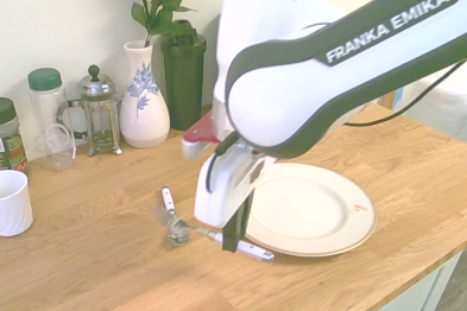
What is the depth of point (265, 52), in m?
0.364
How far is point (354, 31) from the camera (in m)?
0.317
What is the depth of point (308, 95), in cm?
34.8
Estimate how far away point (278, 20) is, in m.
0.442
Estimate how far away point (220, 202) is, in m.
0.499
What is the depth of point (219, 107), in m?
0.511
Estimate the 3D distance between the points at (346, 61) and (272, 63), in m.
0.056
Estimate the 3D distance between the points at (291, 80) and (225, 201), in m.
0.184
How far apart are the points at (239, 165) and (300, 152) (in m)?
0.135
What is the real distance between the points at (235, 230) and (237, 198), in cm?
8.5
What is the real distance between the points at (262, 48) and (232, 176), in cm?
16.2
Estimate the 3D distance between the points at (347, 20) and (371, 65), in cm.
3.5
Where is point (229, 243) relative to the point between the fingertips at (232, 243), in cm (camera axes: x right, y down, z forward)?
-0.5, -0.1, -1.3
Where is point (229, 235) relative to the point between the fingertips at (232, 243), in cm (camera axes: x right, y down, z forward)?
-0.6, -1.4, -2.5
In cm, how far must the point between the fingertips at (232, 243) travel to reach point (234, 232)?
4.0
